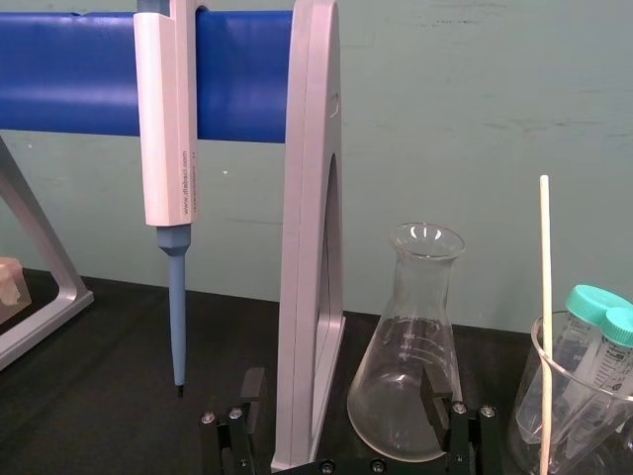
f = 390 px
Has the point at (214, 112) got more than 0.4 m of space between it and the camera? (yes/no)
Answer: no
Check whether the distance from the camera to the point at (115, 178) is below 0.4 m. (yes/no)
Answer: no
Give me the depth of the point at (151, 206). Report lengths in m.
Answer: about 0.198 m
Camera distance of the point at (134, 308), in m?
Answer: about 0.416 m
